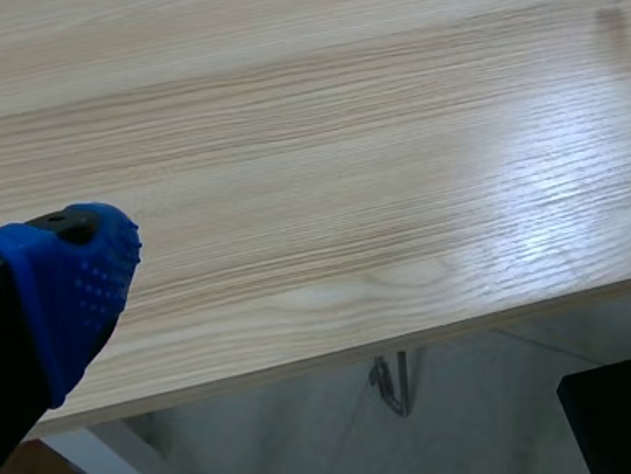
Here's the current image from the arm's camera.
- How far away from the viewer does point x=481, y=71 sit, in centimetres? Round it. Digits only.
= 38
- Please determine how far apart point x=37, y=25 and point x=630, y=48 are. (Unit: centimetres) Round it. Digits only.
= 40
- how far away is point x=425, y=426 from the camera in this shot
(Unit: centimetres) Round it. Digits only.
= 108
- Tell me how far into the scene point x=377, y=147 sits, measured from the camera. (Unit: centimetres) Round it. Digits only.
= 36
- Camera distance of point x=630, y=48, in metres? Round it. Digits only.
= 0.38
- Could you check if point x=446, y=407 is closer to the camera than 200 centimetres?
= yes
